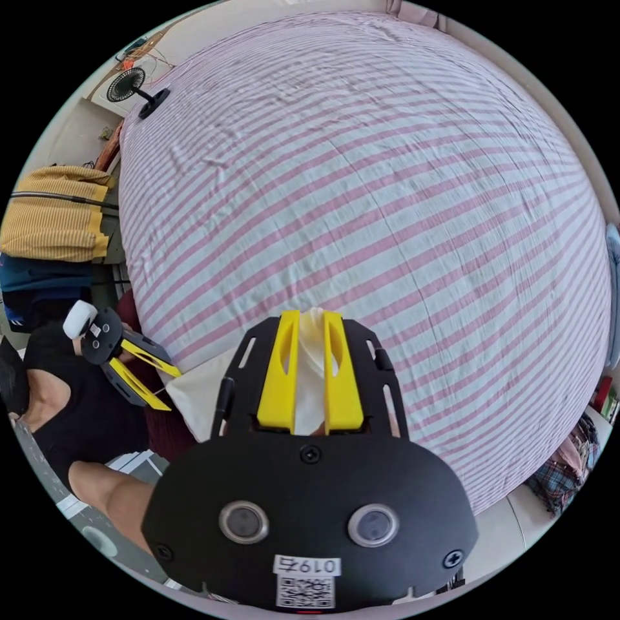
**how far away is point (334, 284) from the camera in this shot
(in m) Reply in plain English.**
It's 0.259 m away.

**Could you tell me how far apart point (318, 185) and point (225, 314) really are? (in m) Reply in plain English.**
Just about 0.264 m.

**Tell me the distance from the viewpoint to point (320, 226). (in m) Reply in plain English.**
That's 0.251 m.

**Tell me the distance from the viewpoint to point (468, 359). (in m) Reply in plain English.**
It's about 0.234 m away.

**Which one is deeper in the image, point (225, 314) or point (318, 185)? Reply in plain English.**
That would be point (225, 314).

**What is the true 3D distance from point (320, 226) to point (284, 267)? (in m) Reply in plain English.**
I'd say 0.082 m.

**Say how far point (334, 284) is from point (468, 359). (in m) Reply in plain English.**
Around 0.264 m, point to point.

